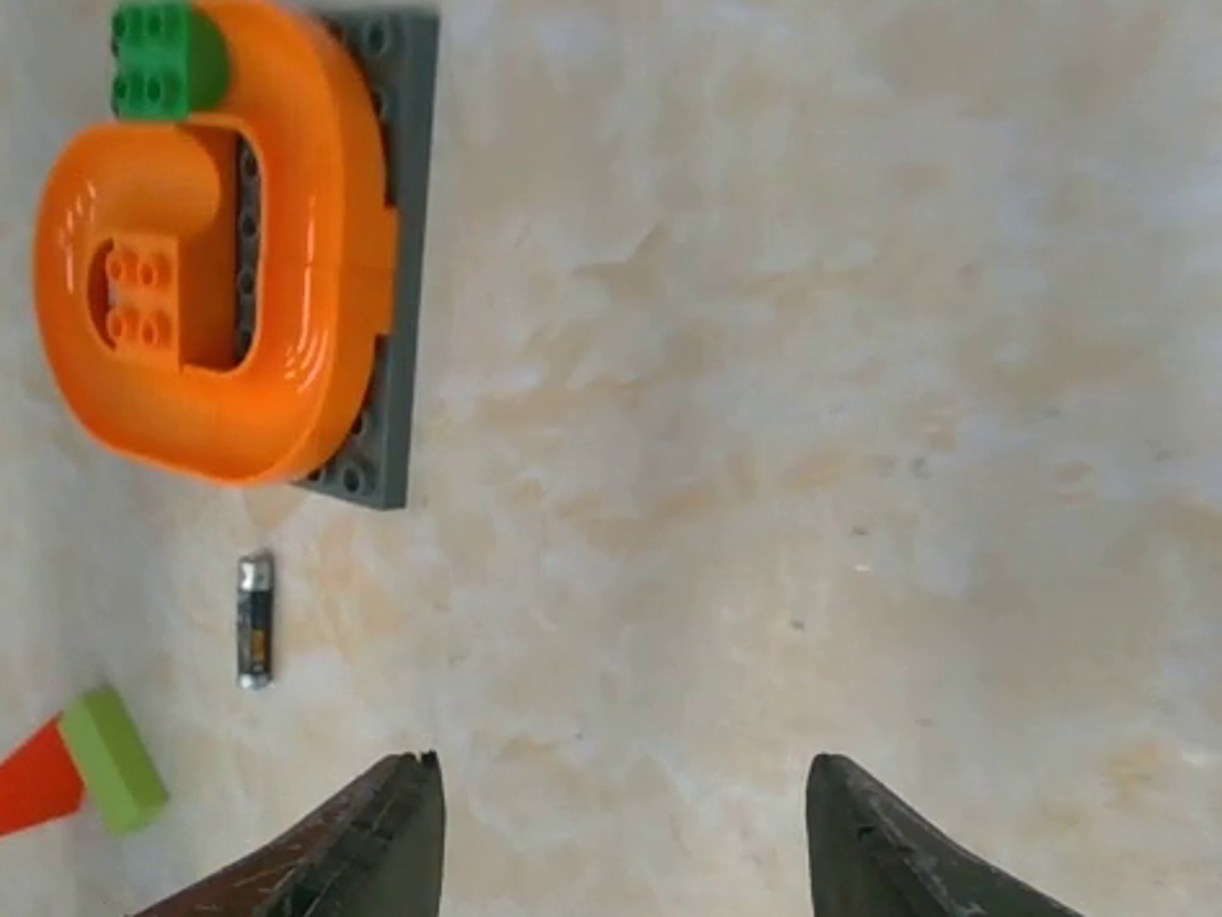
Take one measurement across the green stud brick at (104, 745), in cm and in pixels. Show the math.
True size: about 5.2 cm
Edge pixels: (81, 698), (142, 824)
Apparent size = sqrt((142 - 81)^2 + (824 - 698)^2) = 140 px
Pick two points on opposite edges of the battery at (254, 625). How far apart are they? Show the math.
True size: about 4.4 cm
Edge pixels: (254, 554), (254, 688)
Apparent size = 688 - 554 = 134 px
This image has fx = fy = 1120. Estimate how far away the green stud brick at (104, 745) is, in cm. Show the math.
Depth = focal length * true size / apparent size = 1120 * 5.2 / 140 = 41.6 cm
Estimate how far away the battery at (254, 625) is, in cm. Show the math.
Depth = focal length * true size / apparent size = 1120 * 4.4 / 134 = 36.8 cm
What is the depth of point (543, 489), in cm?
28.7
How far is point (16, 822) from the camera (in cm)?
42.7
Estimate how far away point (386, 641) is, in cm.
32.9
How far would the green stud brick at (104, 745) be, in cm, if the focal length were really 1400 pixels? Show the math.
Depth = focal length * true size / apparent size = 1400 * 5.2 / 140 = 52.0 cm
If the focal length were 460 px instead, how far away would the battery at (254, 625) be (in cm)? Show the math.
Depth = focal length * true size / apparent size = 460 * 4.4 / 134 = 15.1 cm
